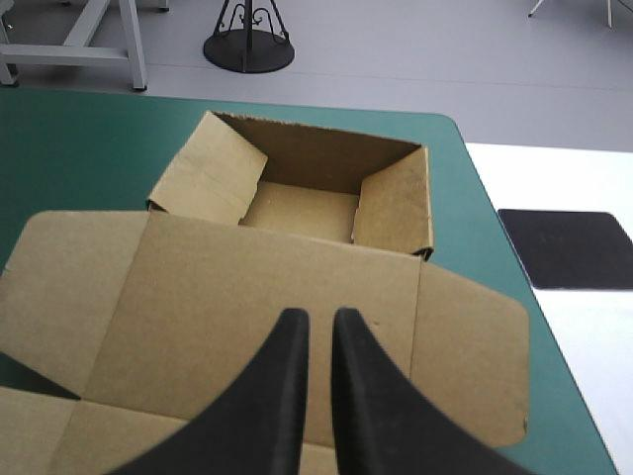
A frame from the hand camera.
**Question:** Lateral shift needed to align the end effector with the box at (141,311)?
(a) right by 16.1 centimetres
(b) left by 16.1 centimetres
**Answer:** b

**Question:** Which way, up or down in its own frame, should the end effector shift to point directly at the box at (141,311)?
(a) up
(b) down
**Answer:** b

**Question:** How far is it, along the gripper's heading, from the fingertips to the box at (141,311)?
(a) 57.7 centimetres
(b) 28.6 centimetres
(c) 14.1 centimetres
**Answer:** b

